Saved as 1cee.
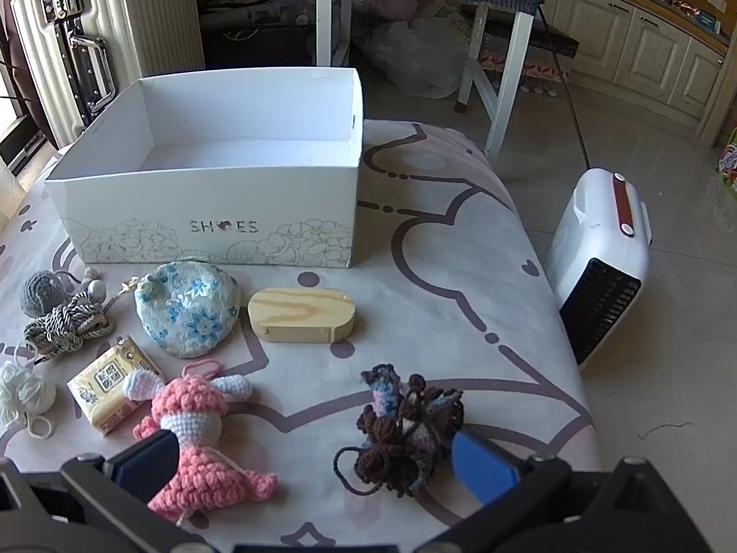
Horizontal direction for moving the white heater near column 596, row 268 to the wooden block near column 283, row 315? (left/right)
left
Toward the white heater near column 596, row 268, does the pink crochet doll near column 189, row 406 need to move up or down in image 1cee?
up
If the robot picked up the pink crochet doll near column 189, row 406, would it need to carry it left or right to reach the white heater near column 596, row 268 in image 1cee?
right
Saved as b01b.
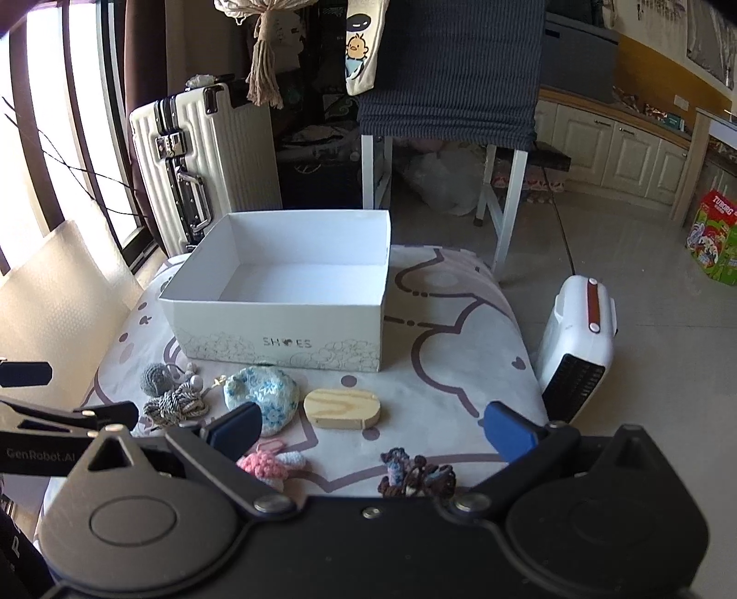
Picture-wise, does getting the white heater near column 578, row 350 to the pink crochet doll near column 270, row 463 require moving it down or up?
down
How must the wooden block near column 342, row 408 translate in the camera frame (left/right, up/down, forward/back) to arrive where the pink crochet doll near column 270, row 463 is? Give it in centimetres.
6.8 cm to the left; 4.2 cm down; 7.8 cm back
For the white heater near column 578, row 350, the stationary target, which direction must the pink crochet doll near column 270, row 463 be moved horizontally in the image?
right
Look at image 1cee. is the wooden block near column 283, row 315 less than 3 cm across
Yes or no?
no
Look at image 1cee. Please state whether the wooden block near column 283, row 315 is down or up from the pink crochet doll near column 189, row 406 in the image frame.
up
